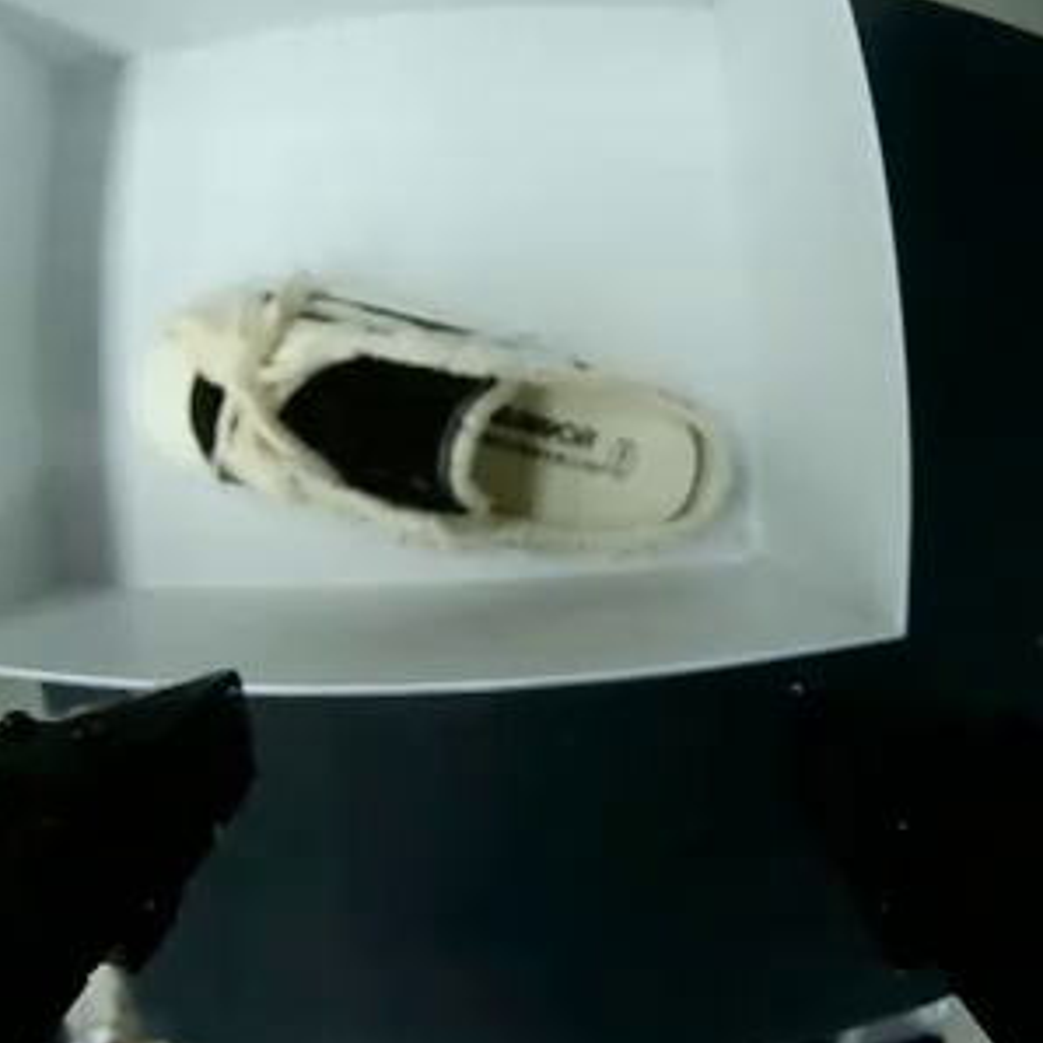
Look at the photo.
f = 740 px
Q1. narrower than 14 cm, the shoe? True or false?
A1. True

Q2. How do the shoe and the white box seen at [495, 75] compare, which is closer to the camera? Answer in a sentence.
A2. That's the shoe.

